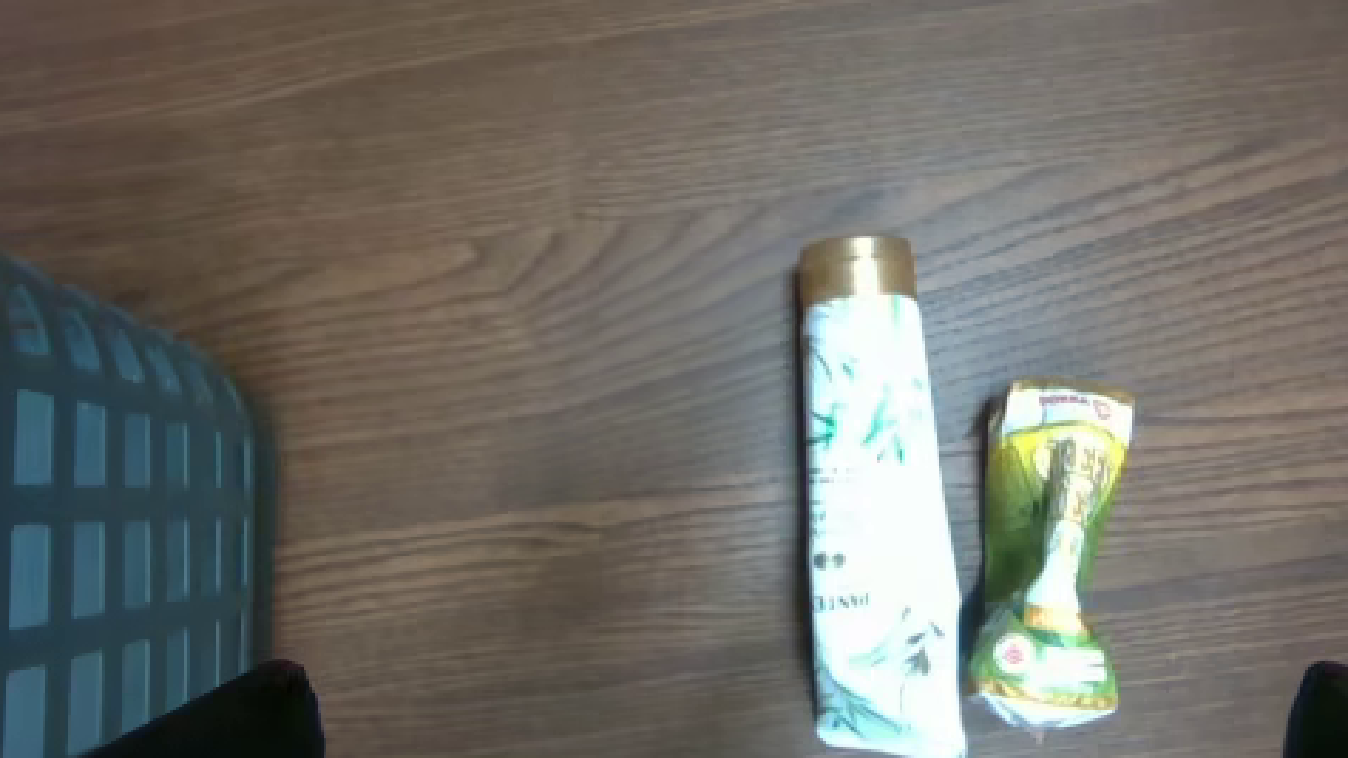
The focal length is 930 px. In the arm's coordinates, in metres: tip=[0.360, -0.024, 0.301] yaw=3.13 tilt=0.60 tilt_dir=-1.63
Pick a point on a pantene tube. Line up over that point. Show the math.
Pantene tube: at (878, 529)
Where the gripper would land: (757, 568)
Offset right in the image ≈ 0.047 m
Offset up in the image ≈ 0.018 m
Image right, in the arm's axes = (cos(yaw), sin(yaw)) = (cos(3.13), sin(3.13)) = (-1.000, 0.012)
Image up, in the arm's axes = (-sin(yaw), cos(yaw)) = (-0.012, -1.000)
Move = offset right × image right + offset up × image up = 0.047 × (-1.000, 0.012) + 0.018 × (-0.012, -1.000) = (-0.047, -0.017) m
Goal = tip + move = (0.360, -0.024) + (-0.047, -0.017) = (0.313, -0.041) m
Length of the move = √((-0.047)² + (-0.017)²) = 0.050 m
Already lined up (within 0.02 m)? 0.050 ≥ 0.02, so no
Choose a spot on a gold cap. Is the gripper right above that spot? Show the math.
Gold cap: at (852, 268)
Where the gripper would land: (757, 568)
Offset right in the image ≈ 0.038 m
Offset up in the image ≈ 0.122 m
Image right, in the arm's axes = (cos(yaw), sin(yaw)) = (cos(3.13), sin(3.13)) = (-1.000, 0.012)
Image up, in the arm's axes = (-sin(yaw), cos(yaw)) = (-0.012, -1.000)
Move = offset right × image right + offset up × image up = 0.038 × (-1.000, 0.012) + 0.122 × (-0.012, -1.000) = (-0.039, -0.122) m
Goal = tip + move = (0.360, -0.024) + (-0.039, -0.122) = (0.321, -0.146) m
Length of the move = √((-0.039)² + (-0.122)²) = 0.128 m
Lined up (within 0.02 m)? 0.128 ≥ 0.02, so no
